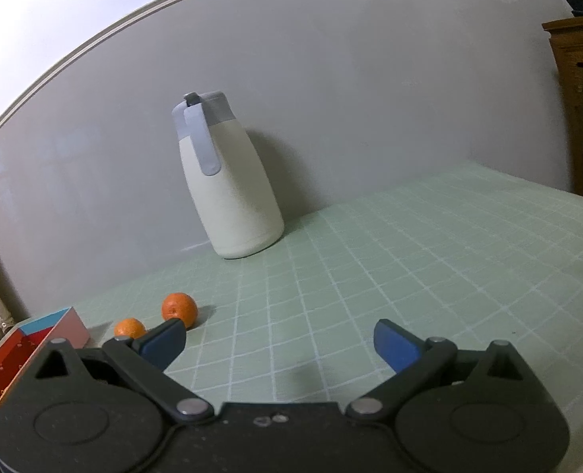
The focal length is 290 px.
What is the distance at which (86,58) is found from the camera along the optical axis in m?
0.446

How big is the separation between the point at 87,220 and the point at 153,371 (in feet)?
2.134

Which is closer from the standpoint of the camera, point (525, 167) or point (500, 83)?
point (500, 83)

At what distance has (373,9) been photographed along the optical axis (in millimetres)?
460

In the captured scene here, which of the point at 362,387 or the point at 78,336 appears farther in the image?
the point at 78,336

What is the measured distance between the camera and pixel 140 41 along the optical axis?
0.452 meters

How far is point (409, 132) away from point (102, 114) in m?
0.632

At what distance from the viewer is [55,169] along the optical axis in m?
0.513

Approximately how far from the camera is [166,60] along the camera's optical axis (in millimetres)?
472

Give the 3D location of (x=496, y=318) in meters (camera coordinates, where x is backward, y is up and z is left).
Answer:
(-0.177, -0.059, -0.154)

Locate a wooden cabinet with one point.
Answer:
(578, 101)

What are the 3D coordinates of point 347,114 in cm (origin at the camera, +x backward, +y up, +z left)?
(-52.7, 23.5, -10.8)

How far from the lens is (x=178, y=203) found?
1.836ft

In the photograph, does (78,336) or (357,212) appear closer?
(78,336)

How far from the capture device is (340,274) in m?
0.322

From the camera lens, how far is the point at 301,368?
0.686 feet

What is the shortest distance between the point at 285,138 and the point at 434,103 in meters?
0.323

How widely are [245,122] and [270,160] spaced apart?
8.7 centimetres
